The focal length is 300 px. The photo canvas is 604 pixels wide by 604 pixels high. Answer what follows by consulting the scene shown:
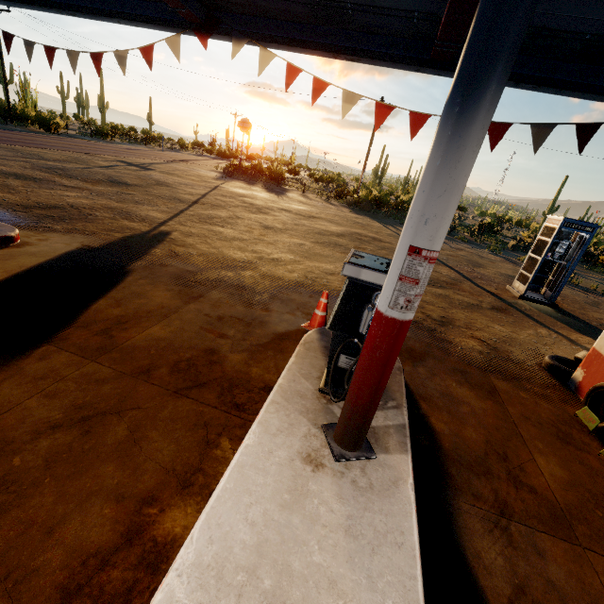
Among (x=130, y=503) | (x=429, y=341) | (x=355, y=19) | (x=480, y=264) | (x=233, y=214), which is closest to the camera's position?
(x=130, y=503)

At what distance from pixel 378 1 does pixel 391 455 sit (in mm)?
4897

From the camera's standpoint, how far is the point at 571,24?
122 inches

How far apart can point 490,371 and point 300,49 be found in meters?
5.91

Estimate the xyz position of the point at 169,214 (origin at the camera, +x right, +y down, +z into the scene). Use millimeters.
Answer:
(-4555, -2999, 10375)

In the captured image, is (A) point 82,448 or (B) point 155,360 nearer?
(A) point 82,448

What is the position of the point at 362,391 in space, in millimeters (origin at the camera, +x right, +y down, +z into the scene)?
(494, 724, 2451)

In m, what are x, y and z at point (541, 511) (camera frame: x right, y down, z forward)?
(2.22, 1.95, 2.81)

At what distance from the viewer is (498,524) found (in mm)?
2607

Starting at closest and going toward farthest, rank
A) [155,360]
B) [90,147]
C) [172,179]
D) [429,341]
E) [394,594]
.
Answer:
[394,594]
[155,360]
[429,341]
[172,179]
[90,147]

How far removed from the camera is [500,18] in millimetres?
1512

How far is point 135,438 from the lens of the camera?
263 cm

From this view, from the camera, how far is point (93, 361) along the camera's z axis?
3379 mm

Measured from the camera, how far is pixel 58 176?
11.3 meters

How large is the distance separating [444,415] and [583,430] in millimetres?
2087

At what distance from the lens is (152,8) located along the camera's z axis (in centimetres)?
480

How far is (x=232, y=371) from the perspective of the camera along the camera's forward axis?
12.2 ft

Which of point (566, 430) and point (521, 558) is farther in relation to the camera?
point (566, 430)

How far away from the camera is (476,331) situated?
6.52m

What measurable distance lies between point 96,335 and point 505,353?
6930mm

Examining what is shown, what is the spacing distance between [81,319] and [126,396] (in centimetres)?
174

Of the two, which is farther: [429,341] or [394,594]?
[429,341]

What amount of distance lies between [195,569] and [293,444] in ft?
3.62
